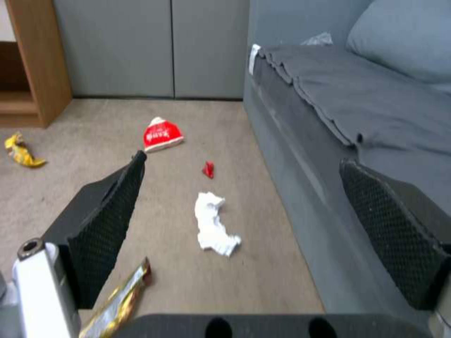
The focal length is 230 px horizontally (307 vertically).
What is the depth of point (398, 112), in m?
0.461
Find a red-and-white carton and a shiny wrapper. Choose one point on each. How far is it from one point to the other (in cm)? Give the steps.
Red-and-white carton: at (162, 135), depth ≈ 93.2 cm
Shiny wrapper: at (123, 299), depth ≈ 47.0 cm
Gap in the image plane ≈ 30.8 cm
Depth gap = 93.2 − 47.0 = 46.2 cm
Distance = √(gap in the image plane² + depth gap²) = √(30.8² + 46.2²) = 55.5 cm
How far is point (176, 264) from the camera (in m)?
0.564
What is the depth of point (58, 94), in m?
1.079
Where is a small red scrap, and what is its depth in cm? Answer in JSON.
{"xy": [208, 169], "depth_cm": 83.1}
